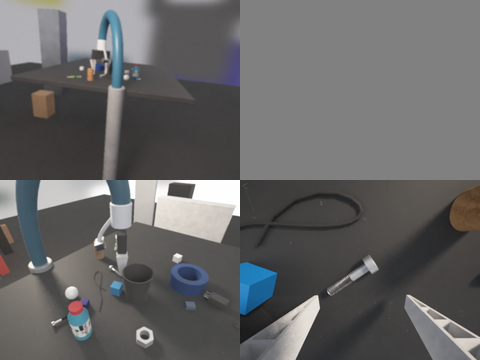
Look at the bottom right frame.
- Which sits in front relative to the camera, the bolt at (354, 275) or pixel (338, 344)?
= bolt at (354, 275)
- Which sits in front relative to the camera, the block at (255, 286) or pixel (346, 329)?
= block at (255, 286)
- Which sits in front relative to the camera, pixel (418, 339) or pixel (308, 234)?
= pixel (308, 234)
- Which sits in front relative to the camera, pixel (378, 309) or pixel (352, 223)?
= pixel (352, 223)
